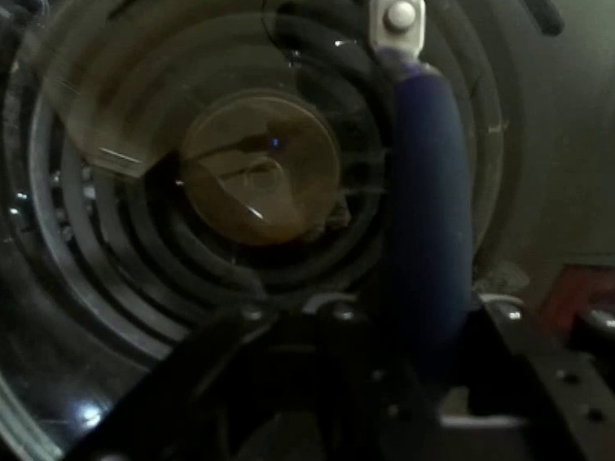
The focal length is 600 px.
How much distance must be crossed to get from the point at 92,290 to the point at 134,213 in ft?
0.115

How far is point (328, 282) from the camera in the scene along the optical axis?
0.827 ft

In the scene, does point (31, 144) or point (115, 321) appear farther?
point (115, 321)

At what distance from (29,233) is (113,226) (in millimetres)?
30

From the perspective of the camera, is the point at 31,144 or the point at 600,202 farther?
the point at 600,202

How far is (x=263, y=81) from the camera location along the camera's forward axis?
0.222 metres

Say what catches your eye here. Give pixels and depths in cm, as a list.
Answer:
- riveted metal mount [397,19]: 15.2 cm

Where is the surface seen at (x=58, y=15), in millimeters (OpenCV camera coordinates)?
(-84, -73, 198)

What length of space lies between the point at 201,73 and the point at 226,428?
15.4cm

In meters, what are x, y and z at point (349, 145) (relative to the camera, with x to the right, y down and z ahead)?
(0.016, -0.033, 0.232)

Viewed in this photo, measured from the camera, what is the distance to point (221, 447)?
0.306ft

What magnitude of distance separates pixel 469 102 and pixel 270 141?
3.14 inches

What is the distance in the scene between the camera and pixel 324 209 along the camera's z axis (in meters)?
0.239

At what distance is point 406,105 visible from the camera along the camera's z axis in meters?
0.122

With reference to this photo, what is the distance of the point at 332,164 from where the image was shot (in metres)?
0.233

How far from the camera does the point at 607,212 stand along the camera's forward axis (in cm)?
25.1

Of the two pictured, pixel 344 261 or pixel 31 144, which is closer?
pixel 31 144

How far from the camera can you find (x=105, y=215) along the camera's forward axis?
231mm
